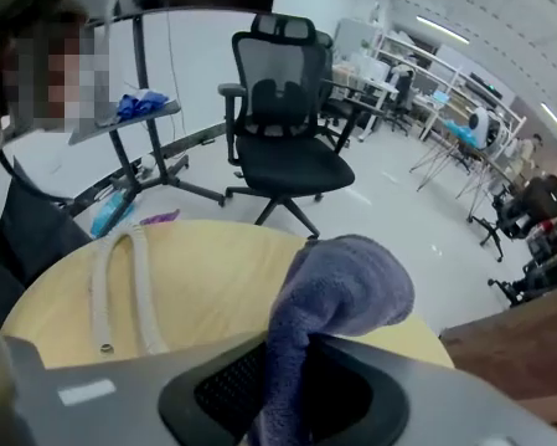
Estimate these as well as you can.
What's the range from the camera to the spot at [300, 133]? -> 108.8 centimeters
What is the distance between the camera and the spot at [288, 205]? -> 109.2 centimeters
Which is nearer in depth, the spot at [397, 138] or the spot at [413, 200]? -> the spot at [413, 200]
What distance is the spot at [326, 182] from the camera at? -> 77.2 centimeters
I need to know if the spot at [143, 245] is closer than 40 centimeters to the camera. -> yep
